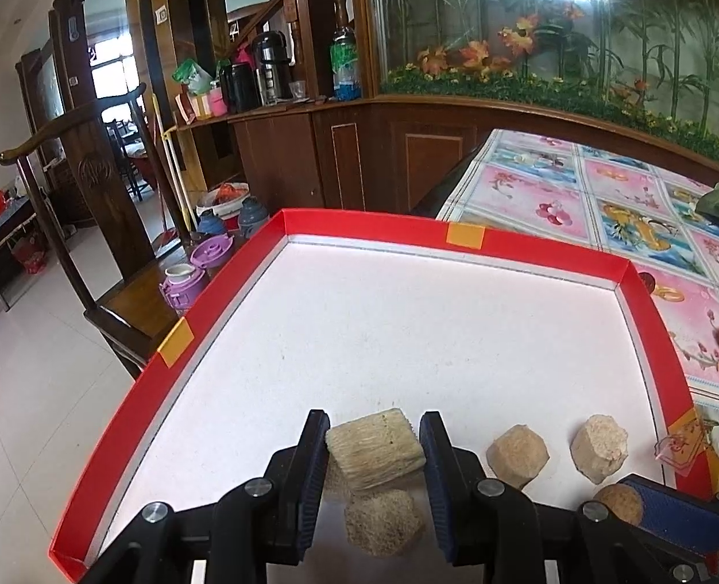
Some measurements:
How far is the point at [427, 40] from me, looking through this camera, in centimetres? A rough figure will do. I'd say 111 cm.
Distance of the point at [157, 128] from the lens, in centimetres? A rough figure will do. Its depth is about 158 cm.
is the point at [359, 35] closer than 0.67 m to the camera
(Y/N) N
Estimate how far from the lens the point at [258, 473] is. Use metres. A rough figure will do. That's 0.13 m.
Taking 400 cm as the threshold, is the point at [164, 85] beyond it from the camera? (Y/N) N
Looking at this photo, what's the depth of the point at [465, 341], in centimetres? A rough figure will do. It's about 18 cm away.
